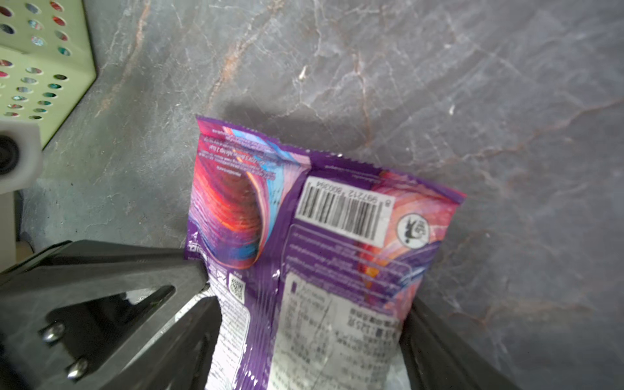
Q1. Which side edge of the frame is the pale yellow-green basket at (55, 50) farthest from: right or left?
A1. Right

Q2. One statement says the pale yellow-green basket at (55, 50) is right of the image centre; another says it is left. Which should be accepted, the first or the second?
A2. The second

